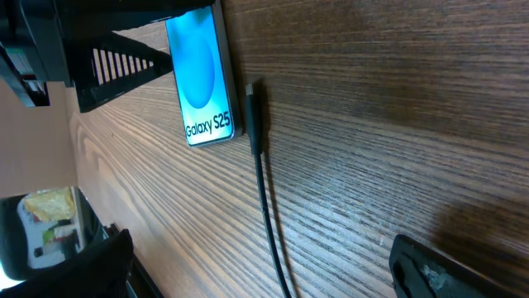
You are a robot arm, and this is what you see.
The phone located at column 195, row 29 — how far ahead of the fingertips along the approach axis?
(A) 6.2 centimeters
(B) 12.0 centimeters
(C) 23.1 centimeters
(B) 12.0 centimeters

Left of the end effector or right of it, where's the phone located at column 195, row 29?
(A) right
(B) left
(B) left

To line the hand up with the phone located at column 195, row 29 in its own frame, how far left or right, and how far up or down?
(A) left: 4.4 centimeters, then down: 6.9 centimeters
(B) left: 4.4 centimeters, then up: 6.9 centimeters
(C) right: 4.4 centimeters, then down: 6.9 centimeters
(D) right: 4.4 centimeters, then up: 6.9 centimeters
(B) left: 4.4 centimeters, then up: 6.9 centimeters

